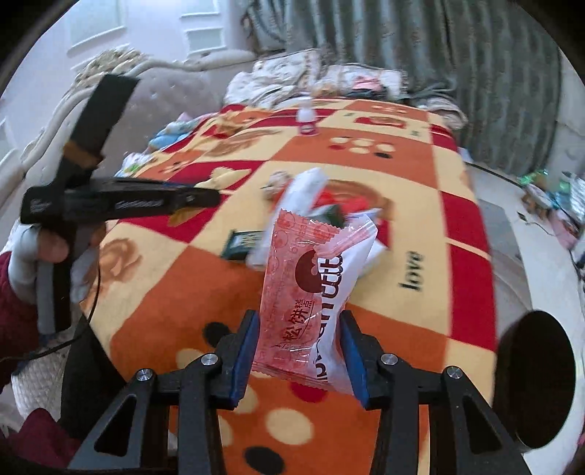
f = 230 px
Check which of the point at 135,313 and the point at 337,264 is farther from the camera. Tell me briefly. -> The point at 135,313, it's more distant.
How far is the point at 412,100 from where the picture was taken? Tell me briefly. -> The depth is 1.090 m.
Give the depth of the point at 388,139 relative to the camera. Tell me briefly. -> Roughly 0.475 m from the viewpoint.
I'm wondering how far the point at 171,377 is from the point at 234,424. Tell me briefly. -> The distance is about 0.125 m.
